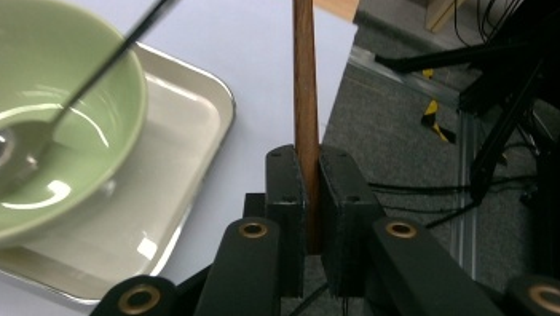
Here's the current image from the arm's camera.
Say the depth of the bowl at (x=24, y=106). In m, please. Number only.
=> 0.190
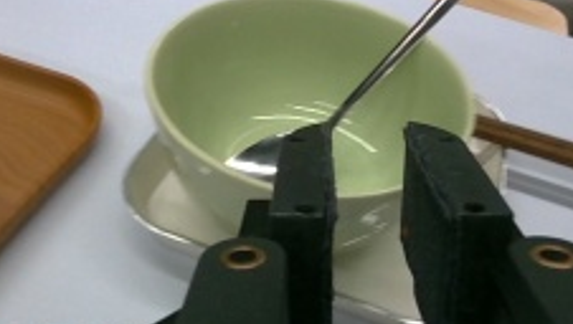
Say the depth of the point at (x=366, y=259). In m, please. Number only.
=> 0.225
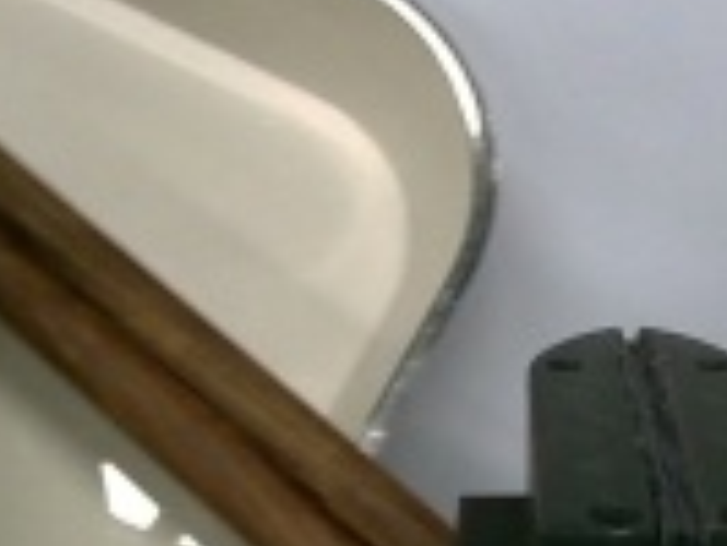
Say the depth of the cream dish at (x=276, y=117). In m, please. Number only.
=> 0.149
